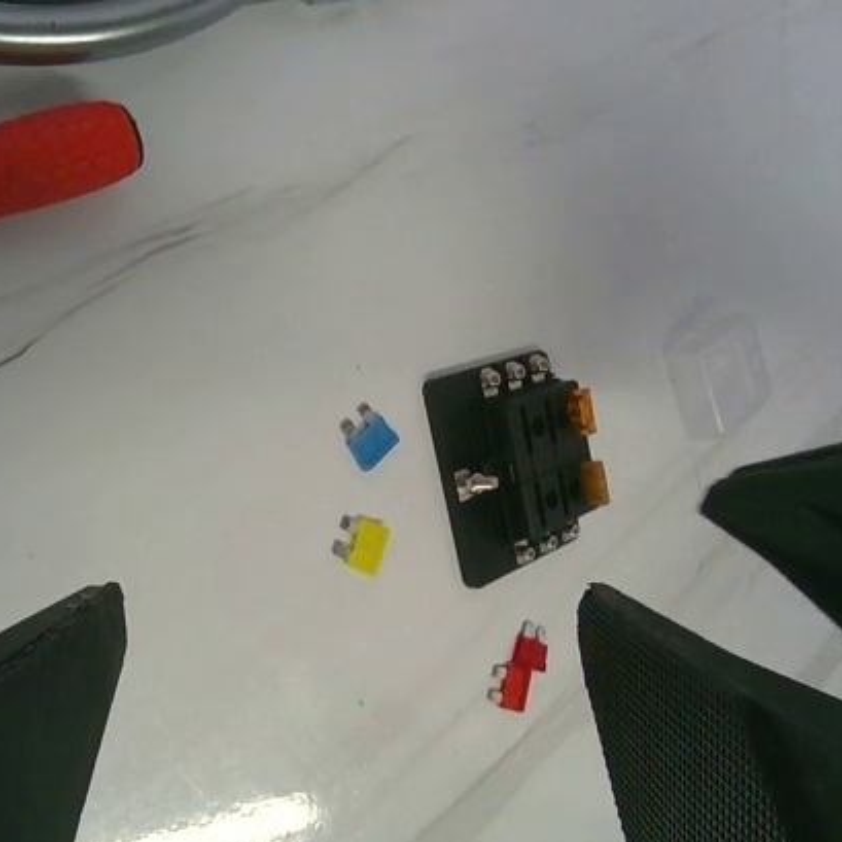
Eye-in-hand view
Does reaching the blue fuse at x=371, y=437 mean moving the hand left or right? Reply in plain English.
Relative to the gripper, the blue fuse at x=371, y=437 is on the right.
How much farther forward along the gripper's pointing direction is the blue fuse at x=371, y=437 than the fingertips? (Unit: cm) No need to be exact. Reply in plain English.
The remaining forward travel before the fingers are even with the blue fuse at x=371, y=437 is 12 centimetres.
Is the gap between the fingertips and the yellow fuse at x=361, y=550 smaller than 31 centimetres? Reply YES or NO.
YES
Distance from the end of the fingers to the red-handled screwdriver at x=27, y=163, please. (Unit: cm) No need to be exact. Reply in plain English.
Distance from the fingertips to the red-handled screwdriver at x=27, y=163: 14 centimetres.
